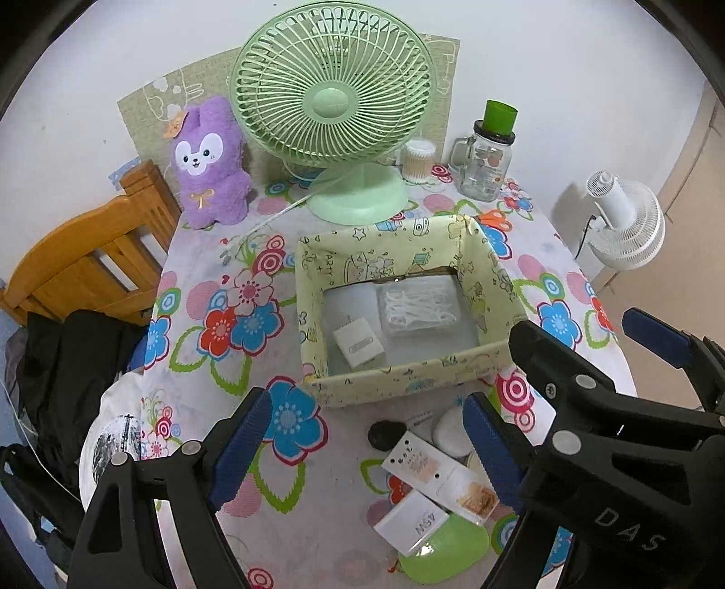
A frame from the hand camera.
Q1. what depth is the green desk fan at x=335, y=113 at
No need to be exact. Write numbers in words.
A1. Two hundred twenty millimetres

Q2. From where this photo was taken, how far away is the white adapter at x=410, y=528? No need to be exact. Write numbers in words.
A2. One hundred ninety-five millimetres

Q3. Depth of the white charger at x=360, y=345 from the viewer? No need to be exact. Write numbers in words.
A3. Two hundred eighty-two millimetres

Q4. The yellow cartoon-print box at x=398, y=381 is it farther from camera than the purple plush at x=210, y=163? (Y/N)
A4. N

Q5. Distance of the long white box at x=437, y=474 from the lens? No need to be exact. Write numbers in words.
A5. Two hundred twenty-six millimetres

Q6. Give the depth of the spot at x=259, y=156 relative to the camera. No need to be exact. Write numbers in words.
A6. Four hundred twenty-nine millimetres

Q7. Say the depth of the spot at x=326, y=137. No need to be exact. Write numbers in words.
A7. Two hundred forty-eight millimetres

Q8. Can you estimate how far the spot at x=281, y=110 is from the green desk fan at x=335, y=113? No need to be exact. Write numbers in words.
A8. Fifty-six millimetres

